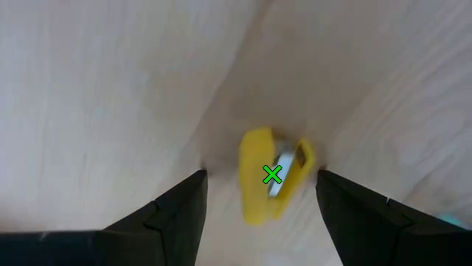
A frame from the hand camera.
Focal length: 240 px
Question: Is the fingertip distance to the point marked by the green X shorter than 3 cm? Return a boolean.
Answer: true

